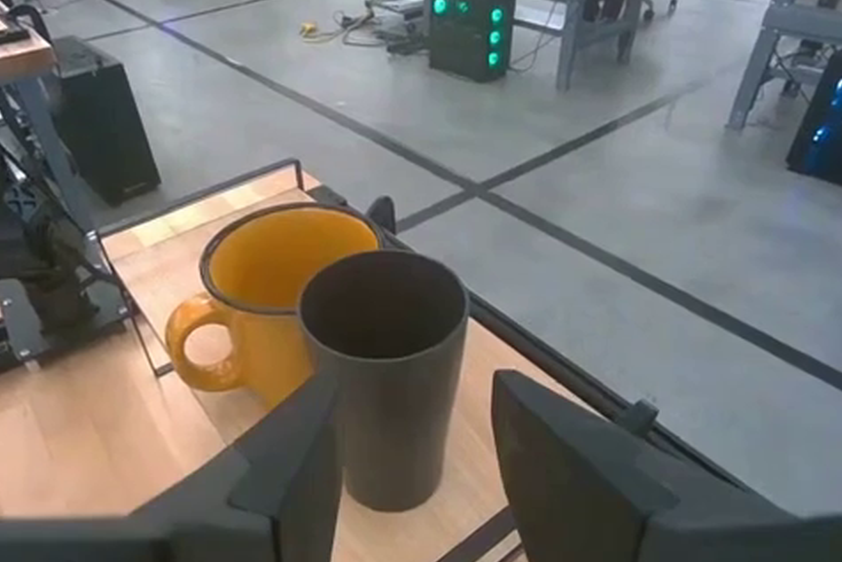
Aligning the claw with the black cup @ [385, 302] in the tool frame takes 0.6 centimeters left and 4.3 centimeters down.
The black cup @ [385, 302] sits 17.4 centimeters from the gripper's fingertips.
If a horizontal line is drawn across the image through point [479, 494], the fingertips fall above it.
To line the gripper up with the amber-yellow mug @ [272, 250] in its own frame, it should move 8.0 centimeters left and 5.0 centimeters down.
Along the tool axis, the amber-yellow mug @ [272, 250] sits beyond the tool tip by 28.6 centimeters.
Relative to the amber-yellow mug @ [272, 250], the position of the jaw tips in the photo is lower.
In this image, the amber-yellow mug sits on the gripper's left.
